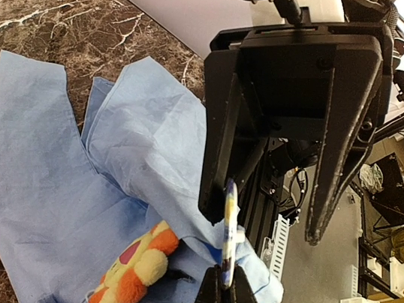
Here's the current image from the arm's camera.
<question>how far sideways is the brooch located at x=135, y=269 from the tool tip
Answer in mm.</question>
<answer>left by 38</answer>
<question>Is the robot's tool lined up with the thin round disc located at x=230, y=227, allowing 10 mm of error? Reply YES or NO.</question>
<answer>NO</answer>
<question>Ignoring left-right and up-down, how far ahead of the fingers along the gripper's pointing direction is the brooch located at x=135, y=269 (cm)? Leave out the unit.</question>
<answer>0.9</answer>
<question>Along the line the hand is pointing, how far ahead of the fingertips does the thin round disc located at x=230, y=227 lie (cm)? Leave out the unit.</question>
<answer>0.7</answer>
